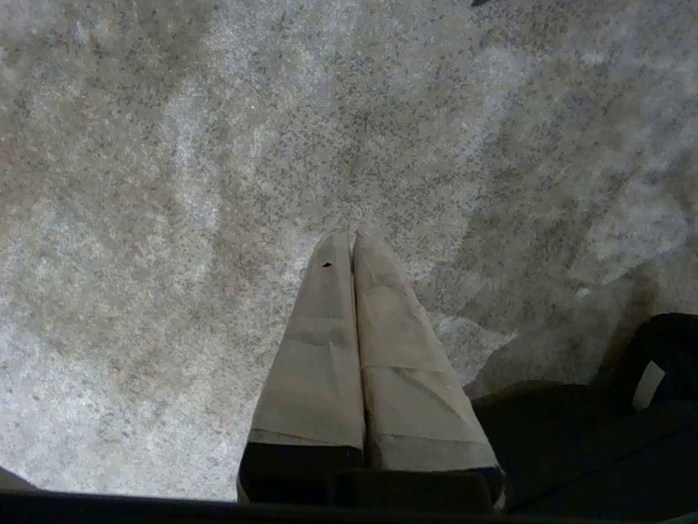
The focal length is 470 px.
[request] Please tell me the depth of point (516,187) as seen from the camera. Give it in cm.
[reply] 43.0 cm
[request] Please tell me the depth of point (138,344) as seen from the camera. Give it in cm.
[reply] 47.7 cm
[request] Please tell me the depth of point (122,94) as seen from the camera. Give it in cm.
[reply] 38.6 cm
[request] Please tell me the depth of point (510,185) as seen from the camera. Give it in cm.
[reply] 42.9 cm
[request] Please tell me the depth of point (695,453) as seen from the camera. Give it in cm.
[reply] 28.2 cm
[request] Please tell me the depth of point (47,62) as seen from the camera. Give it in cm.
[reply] 37.5 cm
